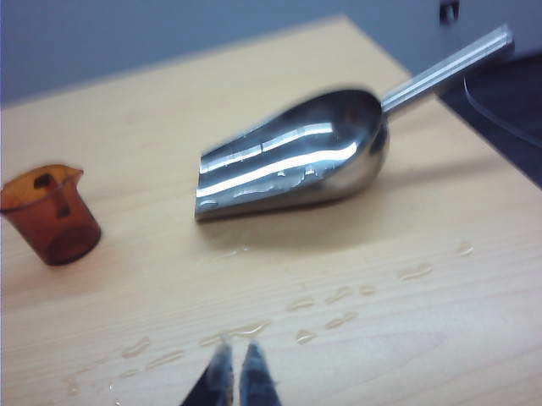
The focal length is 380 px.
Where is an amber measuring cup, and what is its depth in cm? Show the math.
Pixel: (50, 216)
Edge pixels: (34, 168), (64, 264)
Span in the image = √((64 − 34)² + (264 − 168)²) = 101 px
True span ≈ 8.1 cm
Distance = focal length × true span ÷ span in the image = 380 × 8.1 ÷ 101 = 30.5 cm
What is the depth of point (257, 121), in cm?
43.5
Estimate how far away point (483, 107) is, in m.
1.771
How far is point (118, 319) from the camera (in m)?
0.255
